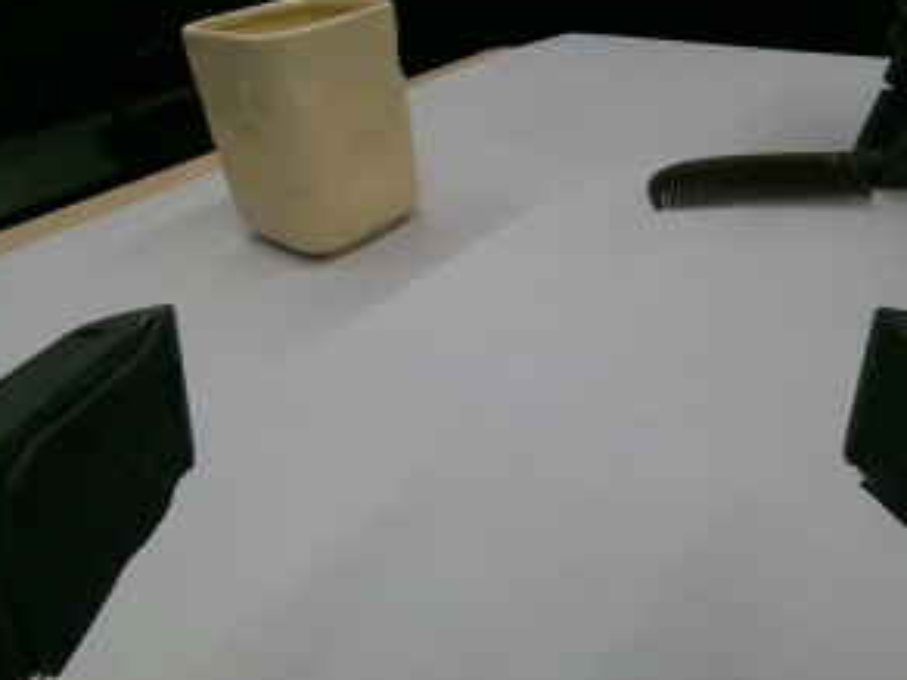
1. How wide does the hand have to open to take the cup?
99 millimetres
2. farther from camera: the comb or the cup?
the comb
